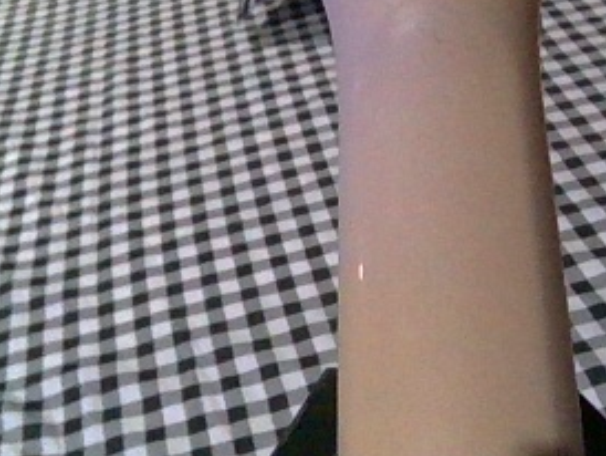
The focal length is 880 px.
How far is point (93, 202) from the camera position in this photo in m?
0.62

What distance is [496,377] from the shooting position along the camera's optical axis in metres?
0.08

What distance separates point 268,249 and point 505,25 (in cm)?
45.0

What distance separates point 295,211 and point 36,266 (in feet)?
0.56

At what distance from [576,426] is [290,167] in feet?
1.72

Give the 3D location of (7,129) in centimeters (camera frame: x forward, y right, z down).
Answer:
(72.7, -23.7, -8.0)

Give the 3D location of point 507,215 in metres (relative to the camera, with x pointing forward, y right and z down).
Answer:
(0.084, 0.020, -0.001)

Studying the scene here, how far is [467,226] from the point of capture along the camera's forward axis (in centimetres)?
8.3

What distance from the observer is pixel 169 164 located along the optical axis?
2.085 feet

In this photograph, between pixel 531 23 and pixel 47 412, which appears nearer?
pixel 531 23

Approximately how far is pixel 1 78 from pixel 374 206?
0.78 m

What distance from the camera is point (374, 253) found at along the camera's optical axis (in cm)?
8.6

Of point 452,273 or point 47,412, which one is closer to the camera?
point 452,273

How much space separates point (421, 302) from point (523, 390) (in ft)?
0.04

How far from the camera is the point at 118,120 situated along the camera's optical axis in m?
0.70

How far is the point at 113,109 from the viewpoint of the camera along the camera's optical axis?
715 millimetres

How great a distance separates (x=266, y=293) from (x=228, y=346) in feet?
0.14

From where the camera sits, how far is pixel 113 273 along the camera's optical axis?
559 mm

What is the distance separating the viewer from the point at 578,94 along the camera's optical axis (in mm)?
588

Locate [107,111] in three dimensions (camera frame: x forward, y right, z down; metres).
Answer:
(0.714, -0.155, -0.093)
